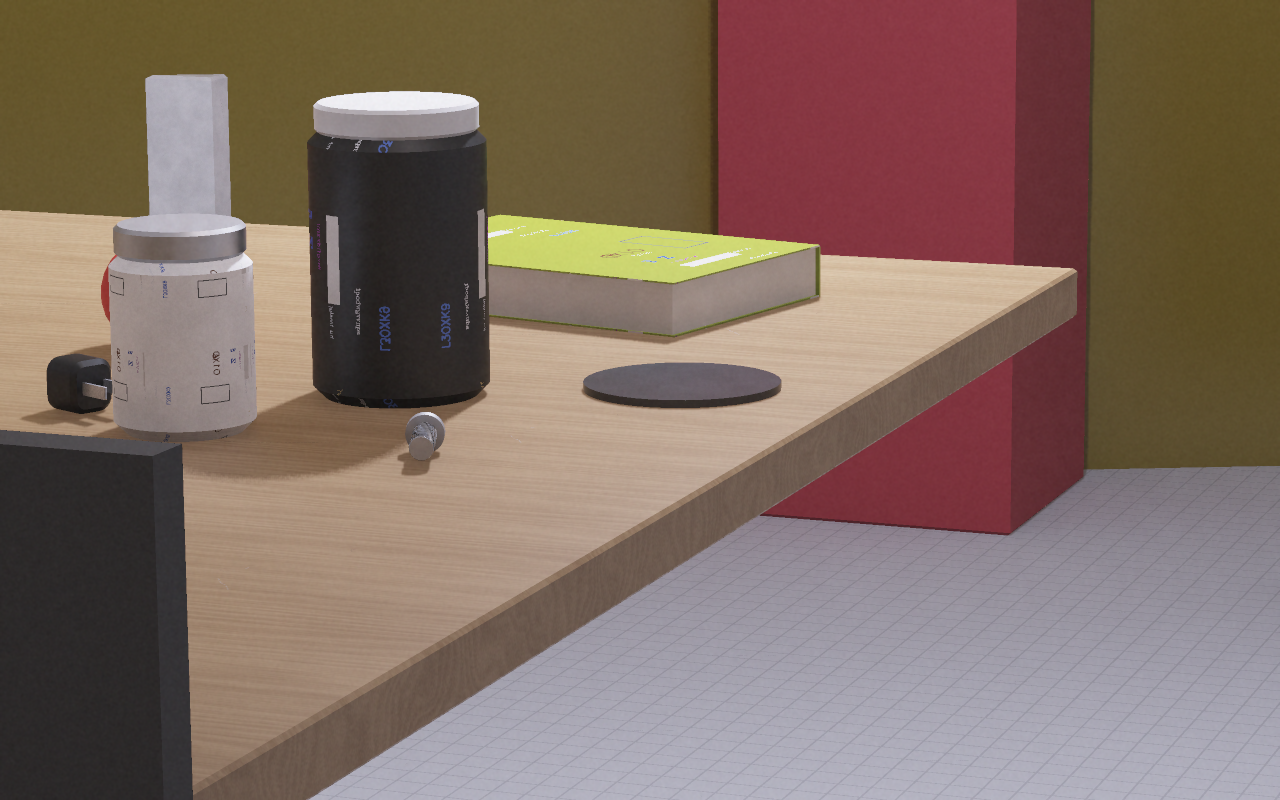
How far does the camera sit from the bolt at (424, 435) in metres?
1.80
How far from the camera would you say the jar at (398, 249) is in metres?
1.92
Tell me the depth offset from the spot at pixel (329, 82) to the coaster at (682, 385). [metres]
-2.79
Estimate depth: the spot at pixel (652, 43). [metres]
4.78
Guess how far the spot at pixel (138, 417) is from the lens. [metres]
1.86
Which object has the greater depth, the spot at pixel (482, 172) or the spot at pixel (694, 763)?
spot at pixel (694, 763)
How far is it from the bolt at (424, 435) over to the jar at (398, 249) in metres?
0.15
